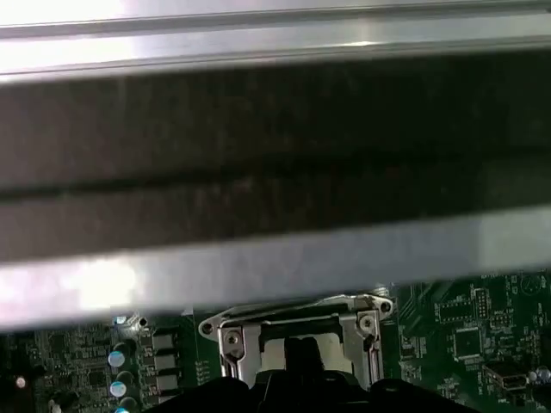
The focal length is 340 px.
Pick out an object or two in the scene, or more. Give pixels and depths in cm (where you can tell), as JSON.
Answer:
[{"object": "case wall", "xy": [275, 155]}, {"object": "cpu cover", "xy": [297, 323], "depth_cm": 17.4}]

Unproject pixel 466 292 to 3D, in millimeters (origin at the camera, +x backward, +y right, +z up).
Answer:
(-185, 105, -44)

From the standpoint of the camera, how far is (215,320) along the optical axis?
174 mm

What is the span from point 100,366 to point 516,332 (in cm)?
22.4

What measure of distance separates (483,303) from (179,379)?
0.550 ft

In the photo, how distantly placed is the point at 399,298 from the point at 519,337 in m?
0.075

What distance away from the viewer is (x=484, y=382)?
18.7 centimetres

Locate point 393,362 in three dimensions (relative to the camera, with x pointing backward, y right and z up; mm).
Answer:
(-183, 64, -82)

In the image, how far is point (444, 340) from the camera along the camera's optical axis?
18.5 centimetres

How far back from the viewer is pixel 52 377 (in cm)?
17.0

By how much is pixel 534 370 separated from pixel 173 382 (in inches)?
7.75

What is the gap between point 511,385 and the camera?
17.6 cm

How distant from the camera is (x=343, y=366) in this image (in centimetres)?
17.2

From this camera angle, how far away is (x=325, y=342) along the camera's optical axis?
0.172m

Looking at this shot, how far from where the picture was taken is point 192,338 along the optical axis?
0.572 feet
